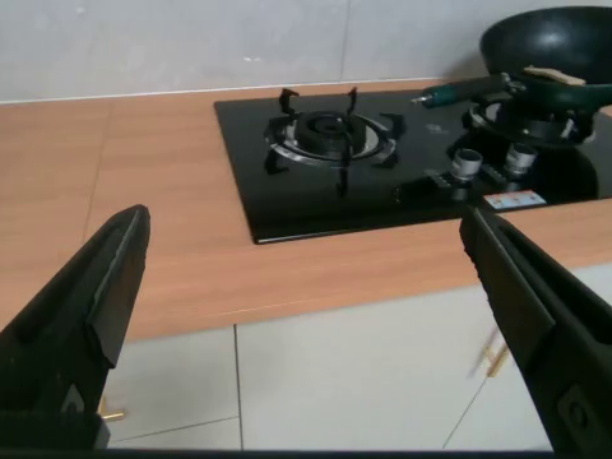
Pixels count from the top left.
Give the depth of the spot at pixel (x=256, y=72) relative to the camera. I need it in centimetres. ~85.7 cm
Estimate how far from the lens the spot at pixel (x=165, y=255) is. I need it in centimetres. ~45.4 cm
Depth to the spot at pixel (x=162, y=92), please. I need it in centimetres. ~81.8 cm
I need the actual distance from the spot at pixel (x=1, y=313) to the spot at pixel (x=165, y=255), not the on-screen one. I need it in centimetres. ~16.2 cm
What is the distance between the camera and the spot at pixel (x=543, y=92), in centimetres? ~63.3 cm
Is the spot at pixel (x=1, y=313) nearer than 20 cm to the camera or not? no
